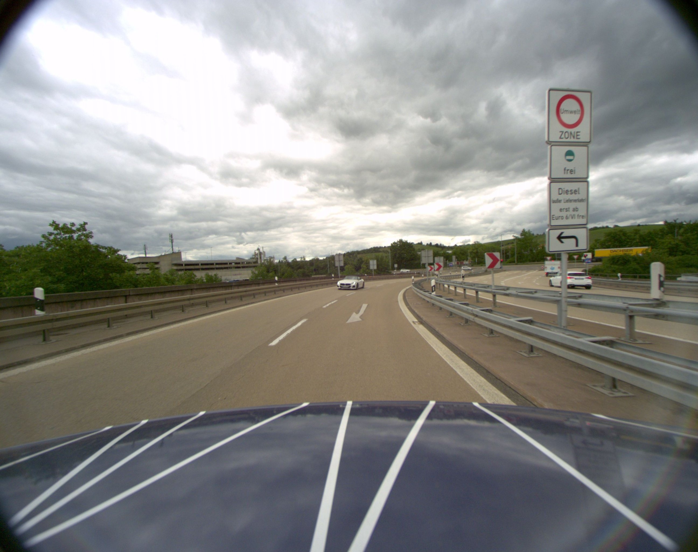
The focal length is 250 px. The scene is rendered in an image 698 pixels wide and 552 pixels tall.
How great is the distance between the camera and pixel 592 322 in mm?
6277

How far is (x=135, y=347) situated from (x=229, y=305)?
664cm

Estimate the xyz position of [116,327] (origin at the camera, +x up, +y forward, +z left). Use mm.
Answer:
(-1469, 7443, 7097)

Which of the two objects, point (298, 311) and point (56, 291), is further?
point (56, 291)

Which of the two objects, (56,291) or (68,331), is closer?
(68,331)

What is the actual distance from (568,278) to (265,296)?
23.4 metres

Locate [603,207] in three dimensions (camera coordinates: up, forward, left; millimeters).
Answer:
(1127, 3864, -3988)

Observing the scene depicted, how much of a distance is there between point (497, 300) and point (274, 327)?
31.3 ft

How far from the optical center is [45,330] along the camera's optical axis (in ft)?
16.8

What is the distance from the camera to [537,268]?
69.9 meters

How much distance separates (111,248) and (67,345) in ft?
50.6

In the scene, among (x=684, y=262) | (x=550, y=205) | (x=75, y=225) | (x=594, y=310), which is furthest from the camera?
(x=684, y=262)

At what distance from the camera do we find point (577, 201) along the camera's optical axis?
4005mm

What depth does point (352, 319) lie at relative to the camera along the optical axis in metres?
8.77

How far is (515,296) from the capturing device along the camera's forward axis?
6.52m

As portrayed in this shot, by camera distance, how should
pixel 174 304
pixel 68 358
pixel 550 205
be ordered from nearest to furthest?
pixel 550 205 < pixel 68 358 < pixel 174 304

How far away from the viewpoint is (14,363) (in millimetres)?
4550

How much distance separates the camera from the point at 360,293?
18.8 metres

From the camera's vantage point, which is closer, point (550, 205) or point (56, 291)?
point (550, 205)

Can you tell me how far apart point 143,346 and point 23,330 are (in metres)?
1.88

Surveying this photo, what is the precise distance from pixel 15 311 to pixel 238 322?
480 cm

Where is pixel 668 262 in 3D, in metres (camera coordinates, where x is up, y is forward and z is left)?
(2.71, 41.76, -54.17)

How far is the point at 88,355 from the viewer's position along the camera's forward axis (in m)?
5.19
